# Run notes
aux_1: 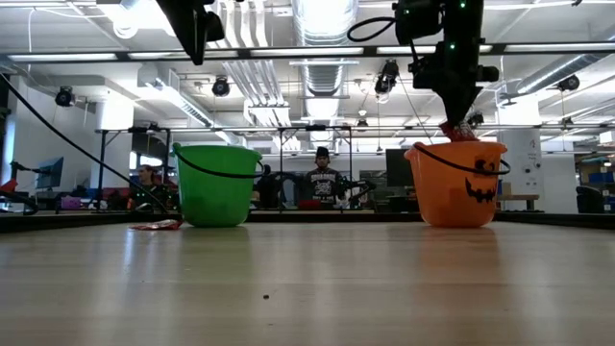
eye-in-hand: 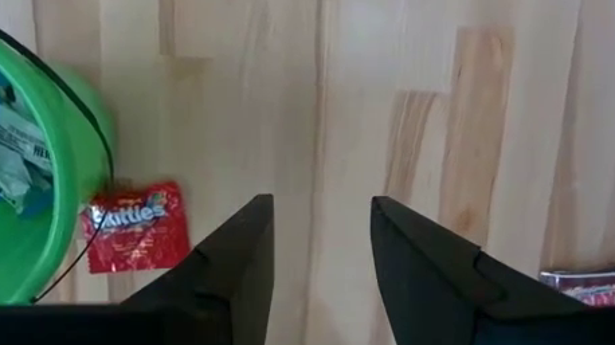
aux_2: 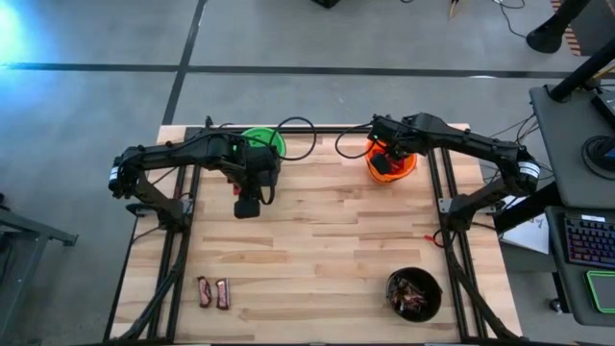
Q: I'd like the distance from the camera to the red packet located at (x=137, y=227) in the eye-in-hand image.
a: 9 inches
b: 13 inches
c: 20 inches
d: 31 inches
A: b
